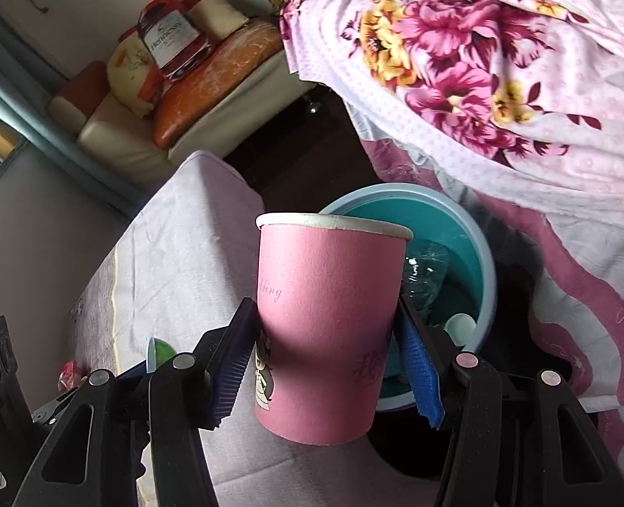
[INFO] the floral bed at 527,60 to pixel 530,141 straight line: 0.07 metres
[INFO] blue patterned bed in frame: no
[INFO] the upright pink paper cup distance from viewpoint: 0.10 metres
